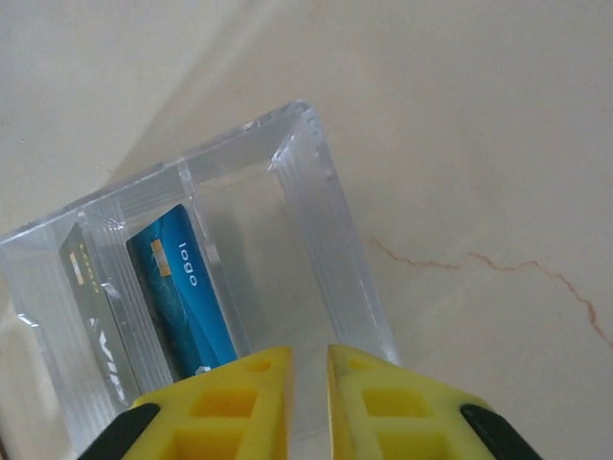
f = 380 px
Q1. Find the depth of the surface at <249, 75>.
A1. 14.4cm

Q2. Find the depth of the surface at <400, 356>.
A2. 14.1cm

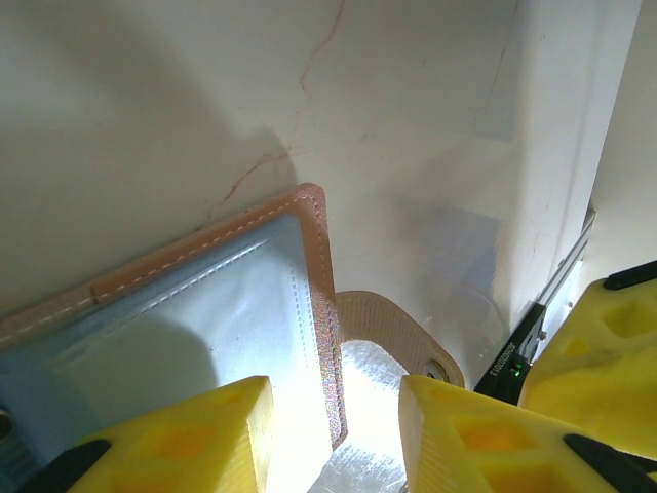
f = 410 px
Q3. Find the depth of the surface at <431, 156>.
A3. 15.2cm

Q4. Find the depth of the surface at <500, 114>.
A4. 19.0cm

